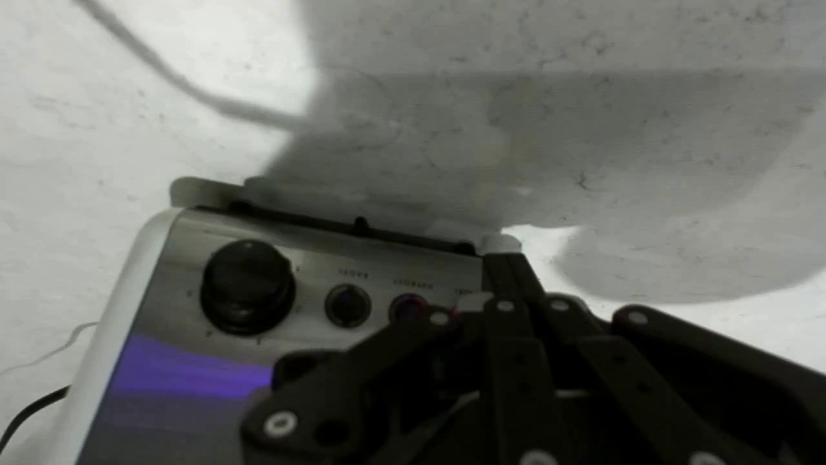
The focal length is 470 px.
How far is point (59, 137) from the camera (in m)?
0.179
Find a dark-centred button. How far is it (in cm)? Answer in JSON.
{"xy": [348, 305], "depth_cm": 17.0}
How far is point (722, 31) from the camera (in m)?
0.123
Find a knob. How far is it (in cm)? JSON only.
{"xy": [248, 288], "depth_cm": 15.3}
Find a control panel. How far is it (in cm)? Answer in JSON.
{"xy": [304, 332], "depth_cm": 16.1}
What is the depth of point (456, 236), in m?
0.220
